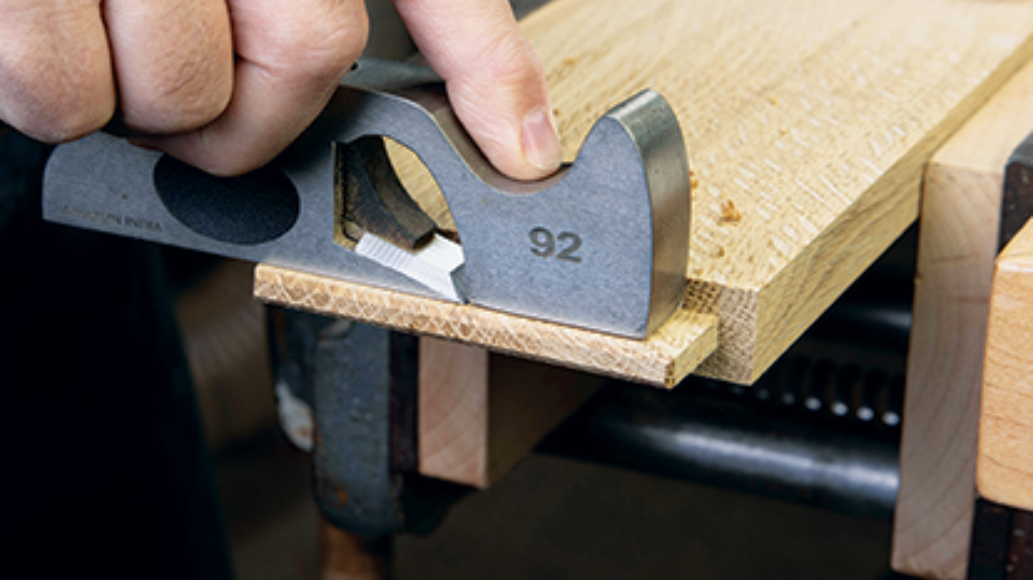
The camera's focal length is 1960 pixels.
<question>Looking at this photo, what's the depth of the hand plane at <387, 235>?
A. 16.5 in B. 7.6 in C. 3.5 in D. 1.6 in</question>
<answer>A.</answer>
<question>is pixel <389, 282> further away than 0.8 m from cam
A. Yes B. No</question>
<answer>B.</answer>
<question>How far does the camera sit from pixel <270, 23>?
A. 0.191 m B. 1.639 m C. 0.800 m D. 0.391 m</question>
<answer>D.</answer>
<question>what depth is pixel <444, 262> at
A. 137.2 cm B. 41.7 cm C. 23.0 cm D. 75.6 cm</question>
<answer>B.</answer>
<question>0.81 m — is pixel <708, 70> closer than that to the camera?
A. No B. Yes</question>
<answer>B.</answer>
